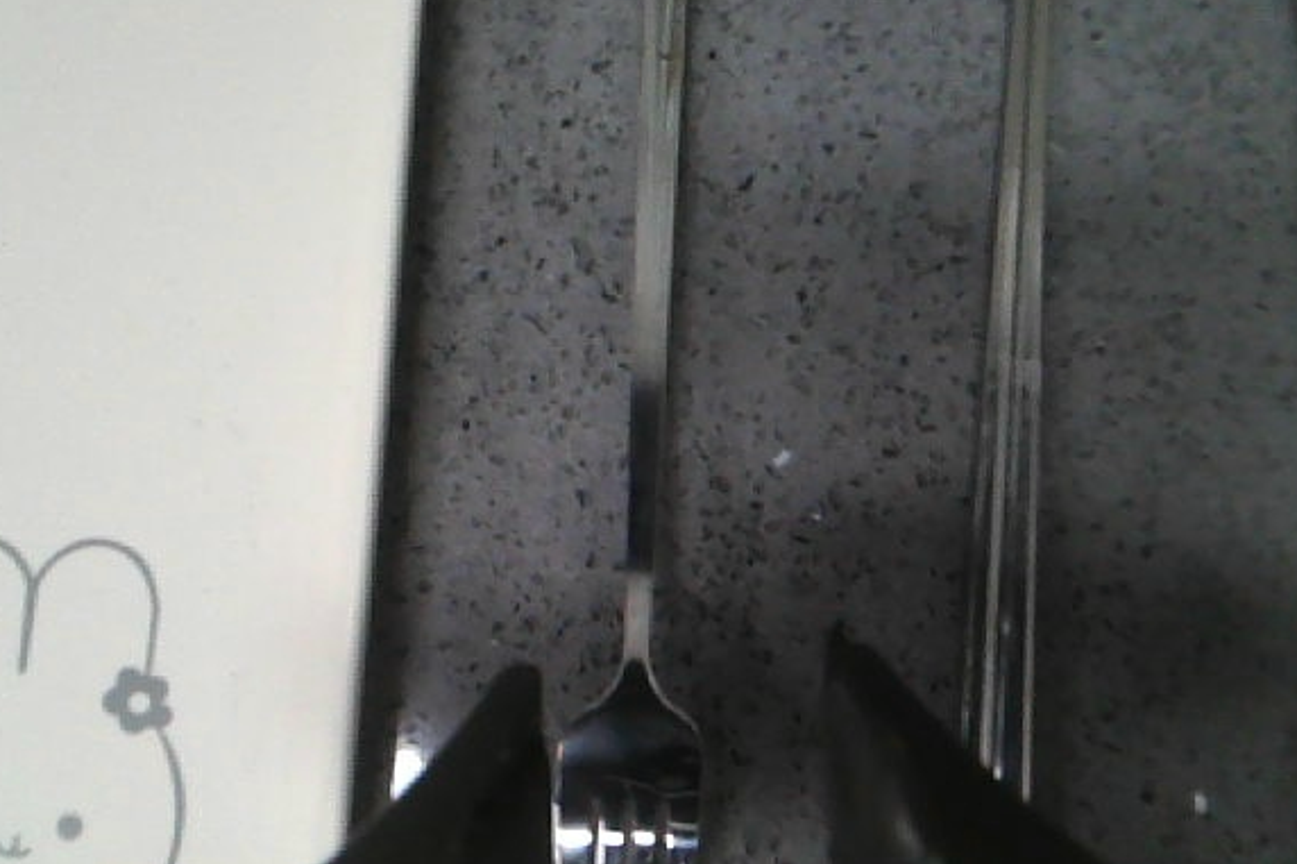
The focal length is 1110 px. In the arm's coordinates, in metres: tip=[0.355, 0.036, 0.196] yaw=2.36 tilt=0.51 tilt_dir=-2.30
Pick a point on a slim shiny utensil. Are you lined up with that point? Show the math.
Slim shiny utensil: at (998, 708)
Where the gripper would land: (705, 683)
Error right in the image ≈ 0.052 m
Error up in the image ≈ -0.005 m
Image right, in the arm's axes = (cos(yaw), sin(yaw)) = (cos(2.36), sin(2.36)) = (-0.710, 0.704)
Image up, in the arm's axes = (-sin(yaw), cos(yaw)) = (-0.704, -0.710)
Move = error right × image right + error up × image up = 0.052 × (-0.710, 0.704) + (-0.005) × (-0.704, -0.710) = (-0.033, 0.040) m
New position = tip + move = (0.355, 0.036) + (-0.033, 0.040) = (0.322, 0.076) m
Length of the move = √((-0.033)² + 0.040²) = 0.052 m
Lined up (within 0.02 m)? 0.052 ≥ 0.02, so no
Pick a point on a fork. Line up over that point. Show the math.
Fork: at (624, 799)
Where the gripper would land: (705, 683)
Error right in the image ≈ -0.013 m
Error up in the image ≈ -0.017 m
Image right, in the arm's axes = (cos(yaw), sin(yaw)) = (cos(2.36), sin(2.36)) = (-0.710, 0.704)
Image up, in the arm's axes = (-sin(yaw), cos(yaw)) = (-0.704, -0.710)
Move = error right × image right + error up × image up = -0.013 × (-0.710, 0.704) + (-0.017) × (-0.704, -0.710) = (0.021, 0.003) m
New position = tip + move = (0.355, 0.036) + (0.021, 0.003) = (0.376, 0.039) m
Length of the move = √(0.021² + 0.003²) = 0.021 m
Lined up to begin with (within 0.02 m)? 0.021 ≥ 0.02, so no
